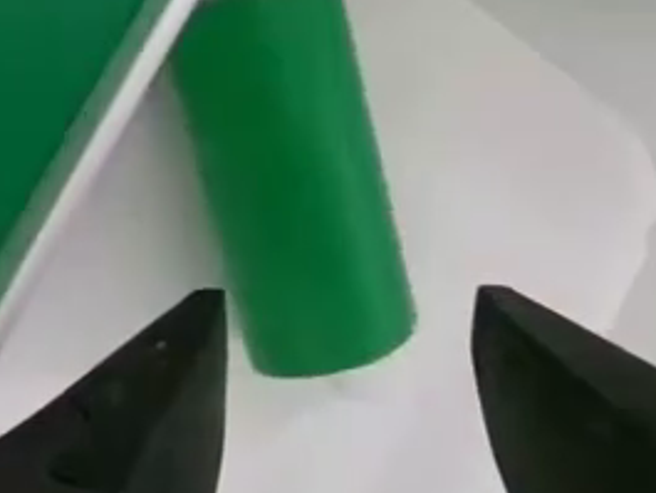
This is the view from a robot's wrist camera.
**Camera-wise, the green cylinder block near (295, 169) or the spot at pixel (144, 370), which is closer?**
the spot at pixel (144, 370)

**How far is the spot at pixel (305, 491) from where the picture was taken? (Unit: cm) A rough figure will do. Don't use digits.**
eighteen centimetres

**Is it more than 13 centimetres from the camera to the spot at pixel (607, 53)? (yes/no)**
yes

